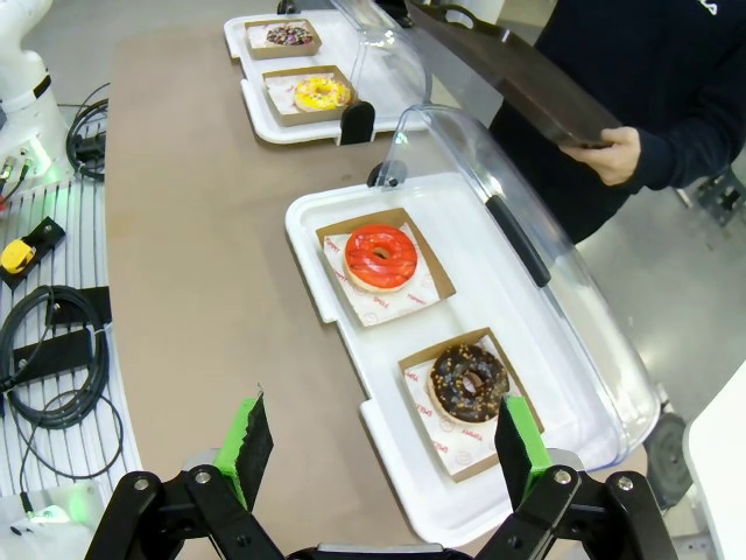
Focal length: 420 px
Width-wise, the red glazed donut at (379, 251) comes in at 0.087 m.
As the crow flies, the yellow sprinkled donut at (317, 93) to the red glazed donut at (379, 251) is 0.331 m.
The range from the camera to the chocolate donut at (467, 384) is 0.448 m.
